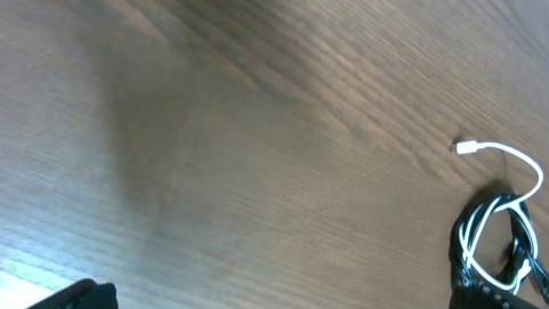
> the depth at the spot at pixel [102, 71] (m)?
The camera sees the spot at pixel [102, 71] at a depth of 0.247m.
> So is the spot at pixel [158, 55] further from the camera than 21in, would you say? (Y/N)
N
